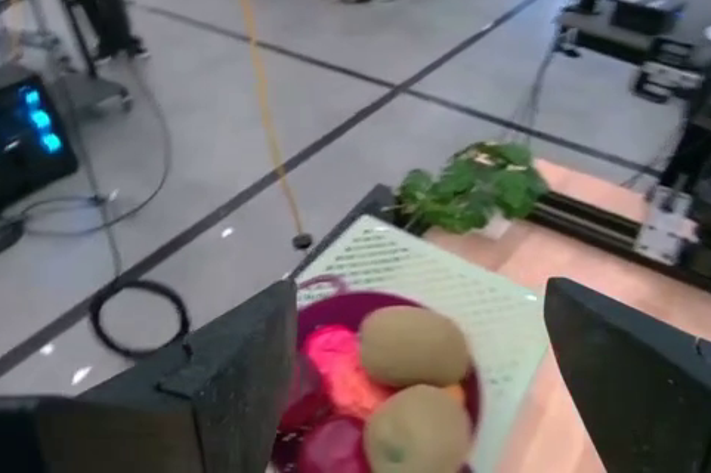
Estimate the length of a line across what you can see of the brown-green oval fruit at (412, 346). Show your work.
True size: about 6.5 cm
Edges: (361, 346), (466, 346)
Size in pixels = 466 - 361 = 105 px
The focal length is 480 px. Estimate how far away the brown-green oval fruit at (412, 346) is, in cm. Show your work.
Depth = focal length * true size / size in pixels = 480 * 6.5 / 105 = 29.7 cm
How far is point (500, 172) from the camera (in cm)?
66.2
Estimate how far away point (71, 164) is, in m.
2.25
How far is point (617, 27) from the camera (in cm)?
106.7
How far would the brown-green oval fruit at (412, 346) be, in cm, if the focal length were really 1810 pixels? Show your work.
Depth = focal length * true size / size in pixels = 1810 * 6.5 / 105 = 112.0 cm
